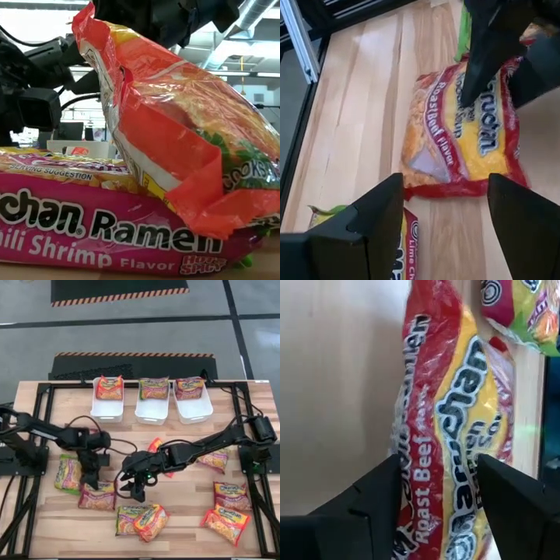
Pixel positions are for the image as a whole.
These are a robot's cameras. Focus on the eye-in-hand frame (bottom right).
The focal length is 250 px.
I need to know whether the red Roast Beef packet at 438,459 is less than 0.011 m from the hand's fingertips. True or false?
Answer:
false
